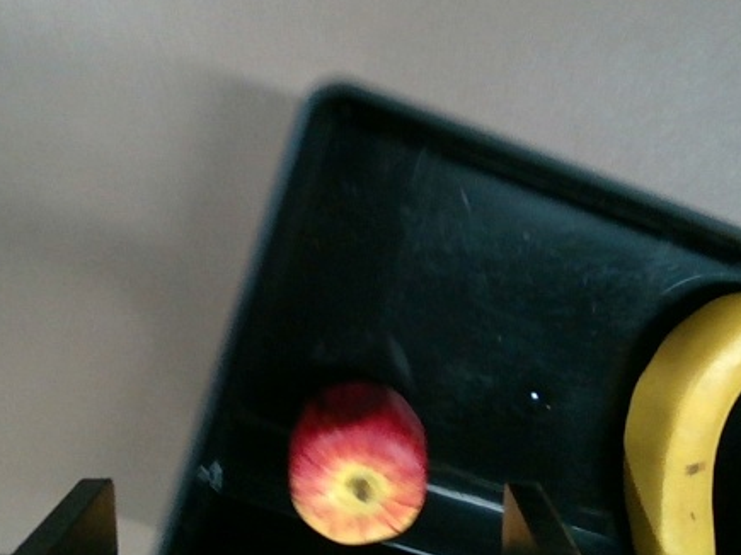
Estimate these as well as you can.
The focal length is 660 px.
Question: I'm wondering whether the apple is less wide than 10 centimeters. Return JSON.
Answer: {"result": true}

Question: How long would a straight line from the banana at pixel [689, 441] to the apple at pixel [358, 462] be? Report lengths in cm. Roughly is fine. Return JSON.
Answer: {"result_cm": 16}

